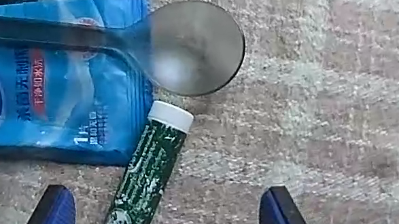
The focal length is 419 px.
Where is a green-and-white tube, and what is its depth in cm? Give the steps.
Location: (141, 197)
Edges: (113, 198), (154, 215)
Apparent size = √((154 - 113)² + (215 - 198)²) = 44 px
True size ≈ 1.5 cm
Distance = focal length · true size / apparent size = 419 · 1.5 / 44 = 14.3 cm
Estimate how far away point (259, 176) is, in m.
0.146
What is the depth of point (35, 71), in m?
0.156
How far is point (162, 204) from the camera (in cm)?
14.7
